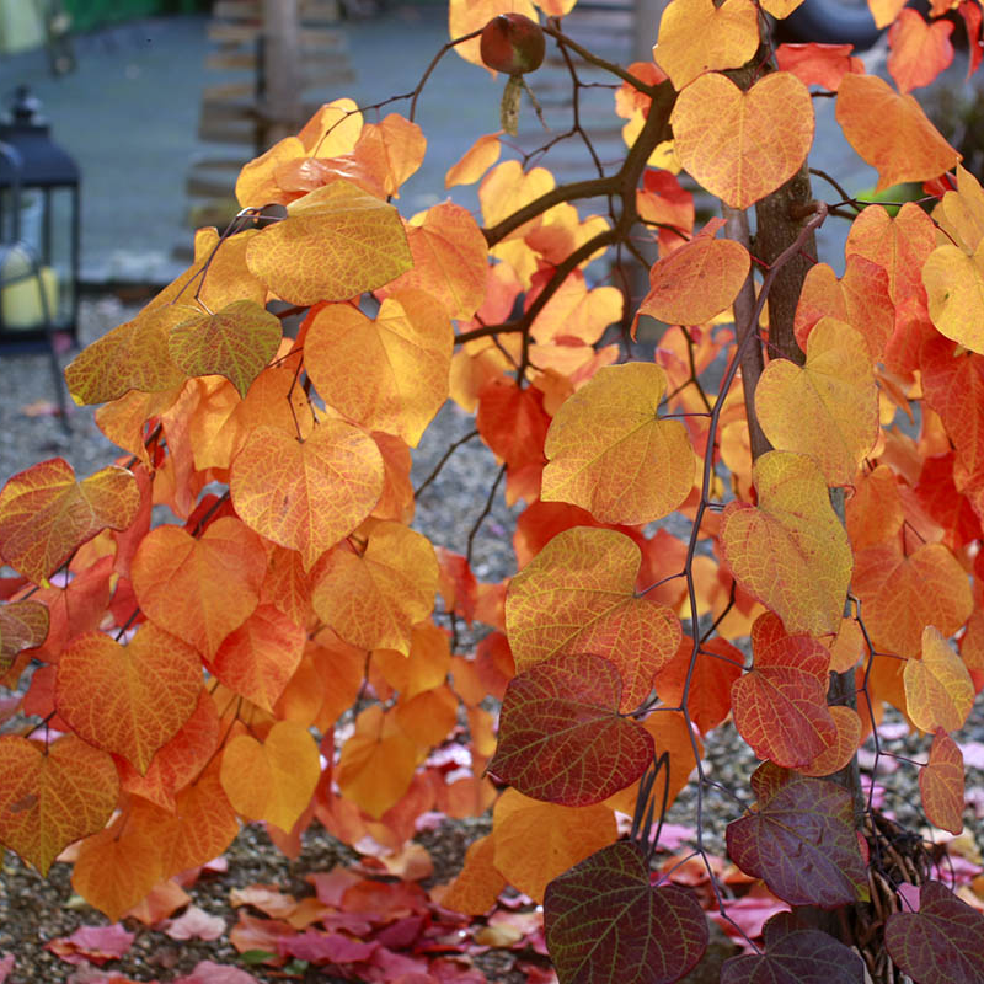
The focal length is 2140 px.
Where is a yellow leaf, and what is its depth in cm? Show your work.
Location: (791, 545)
Opposite edges: (769, 452), (813, 635)
Apparent size = sqrt((813 - 769)^2 + (635 - 452)^2) = 188 px
Physical size ≈ 10.3 cm
Depth = focal length * physical size / apparent size = 2140 * 10.3 / 188 = 117.2 cm
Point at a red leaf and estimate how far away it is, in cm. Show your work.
Location: (570, 733)
Opposite edges: (519, 674), (616, 791)
Apparent size = sqrt((616 - 519)^2 + (791 - 674)^2) = 152 px
Physical size ≈ 8.2 cm
Depth = focal length * physical size / apparent size = 2140 * 8.2 / 152 = 115.4 cm
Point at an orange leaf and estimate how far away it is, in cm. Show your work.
Location: (589, 609)
Opposite edges: (525, 567), (668, 661)
Apparent size = sqrt((668 - 525)^2 + (661 - 567)^2) = 171 px
Physical size ≈ 9.5 cm
Depth = focal length * physical size / apparent size = 2140 * 9.5 / 171 = 118.9 cm
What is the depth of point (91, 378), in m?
1.21
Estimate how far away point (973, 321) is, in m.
1.22
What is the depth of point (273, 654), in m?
1.30
